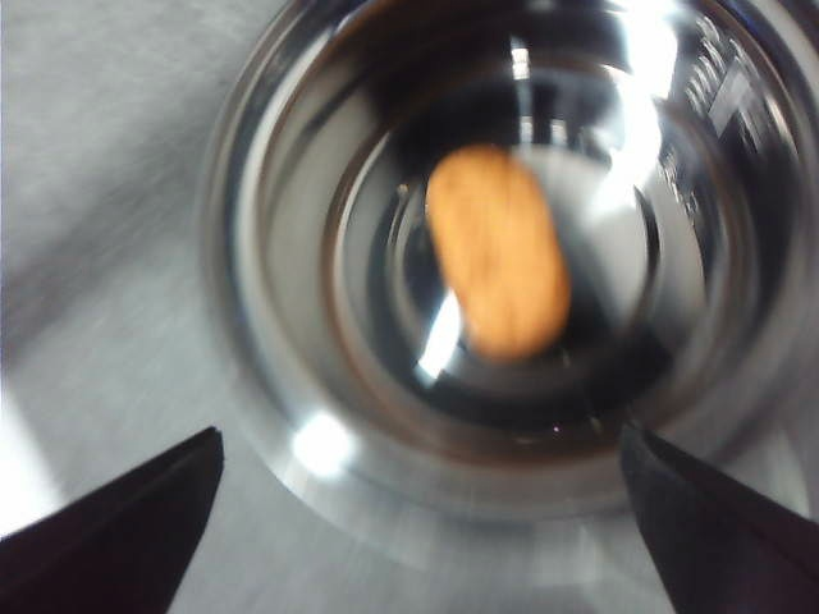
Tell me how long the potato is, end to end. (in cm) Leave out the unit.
9.9
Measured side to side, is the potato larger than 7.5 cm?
no
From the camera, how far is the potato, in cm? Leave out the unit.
23.8
